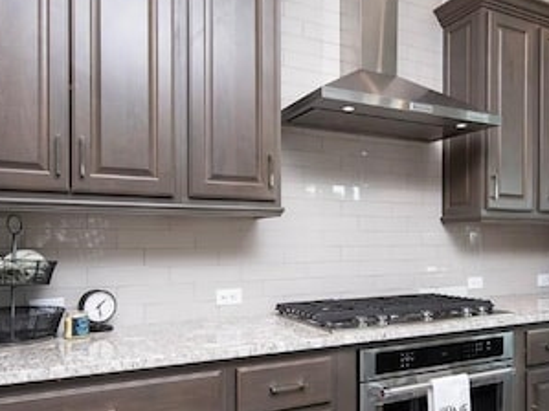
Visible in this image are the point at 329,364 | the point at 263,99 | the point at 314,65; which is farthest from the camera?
the point at 314,65

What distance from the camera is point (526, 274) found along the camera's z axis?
125 inches

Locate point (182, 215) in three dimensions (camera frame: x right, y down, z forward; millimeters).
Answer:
(-350, 48, 2154)

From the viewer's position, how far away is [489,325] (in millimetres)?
2079

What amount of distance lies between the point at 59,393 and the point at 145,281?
80cm

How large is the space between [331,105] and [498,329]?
1.23 metres

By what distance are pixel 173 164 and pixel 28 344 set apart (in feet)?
2.59

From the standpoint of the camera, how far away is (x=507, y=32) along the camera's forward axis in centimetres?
275

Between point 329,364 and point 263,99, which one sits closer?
point 329,364

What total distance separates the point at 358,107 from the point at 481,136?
930mm

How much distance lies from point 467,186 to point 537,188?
434mm

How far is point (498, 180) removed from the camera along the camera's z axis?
268cm

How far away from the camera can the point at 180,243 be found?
7.84ft

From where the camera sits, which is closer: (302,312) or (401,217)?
(302,312)

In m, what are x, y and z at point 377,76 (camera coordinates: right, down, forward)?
(0.48, -0.59, 2.35)

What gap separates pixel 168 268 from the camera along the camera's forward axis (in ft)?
7.72

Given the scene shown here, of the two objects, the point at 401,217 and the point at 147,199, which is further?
the point at 401,217

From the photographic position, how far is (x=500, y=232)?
3.11 meters

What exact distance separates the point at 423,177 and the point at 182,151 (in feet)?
4.86

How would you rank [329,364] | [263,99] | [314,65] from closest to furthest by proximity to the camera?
[329,364] < [263,99] < [314,65]

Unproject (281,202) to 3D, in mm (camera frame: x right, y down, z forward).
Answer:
(50, -7, 2402)

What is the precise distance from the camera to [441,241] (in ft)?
9.64

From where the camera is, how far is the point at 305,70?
2.64 meters
